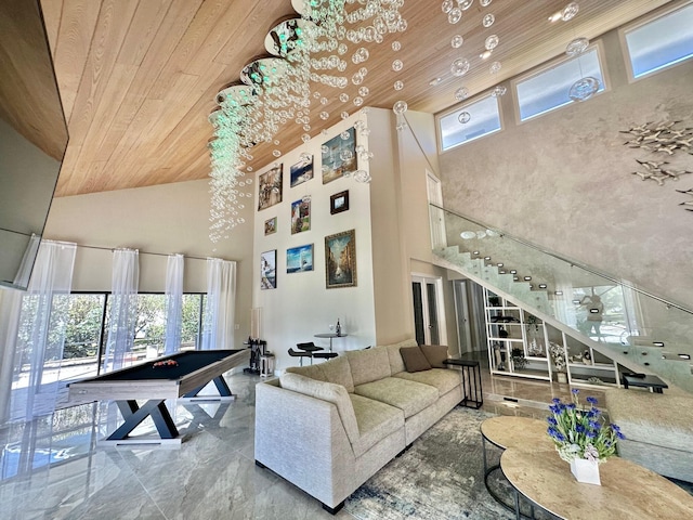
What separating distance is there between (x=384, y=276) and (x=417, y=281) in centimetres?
126

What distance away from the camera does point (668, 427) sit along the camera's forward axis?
8.09 feet

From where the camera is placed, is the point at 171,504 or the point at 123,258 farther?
the point at 123,258

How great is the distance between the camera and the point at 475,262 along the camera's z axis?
6008 mm

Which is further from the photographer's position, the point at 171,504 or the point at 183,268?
the point at 183,268

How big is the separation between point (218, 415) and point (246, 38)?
488cm

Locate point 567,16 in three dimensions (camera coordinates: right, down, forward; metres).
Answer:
(1.86, -2.04, 2.30)

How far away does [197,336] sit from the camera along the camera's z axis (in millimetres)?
6617

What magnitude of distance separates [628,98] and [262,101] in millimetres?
7135

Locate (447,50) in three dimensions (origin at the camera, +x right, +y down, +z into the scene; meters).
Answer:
(1.48, -3.07, 4.01)

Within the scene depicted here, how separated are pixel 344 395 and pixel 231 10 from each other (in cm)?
349

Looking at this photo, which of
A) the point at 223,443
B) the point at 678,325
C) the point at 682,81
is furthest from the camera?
the point at 682,81

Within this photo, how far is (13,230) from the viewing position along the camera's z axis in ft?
6.02

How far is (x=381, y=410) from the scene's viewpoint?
294cm

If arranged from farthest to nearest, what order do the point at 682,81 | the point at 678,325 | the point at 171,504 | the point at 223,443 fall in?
the point at 682,81, the point at 678,325, the point at 223,443, the point at 171,504

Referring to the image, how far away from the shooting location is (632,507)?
154 cm

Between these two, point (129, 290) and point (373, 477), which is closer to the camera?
point (373, 477)

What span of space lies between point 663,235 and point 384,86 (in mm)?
5775

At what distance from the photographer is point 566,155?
6.07 metres

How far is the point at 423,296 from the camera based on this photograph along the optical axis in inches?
243

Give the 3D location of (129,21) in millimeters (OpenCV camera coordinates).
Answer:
(-1645, -1809, 2076)

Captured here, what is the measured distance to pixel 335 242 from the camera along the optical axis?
5.62m

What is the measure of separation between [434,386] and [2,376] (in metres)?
6.25
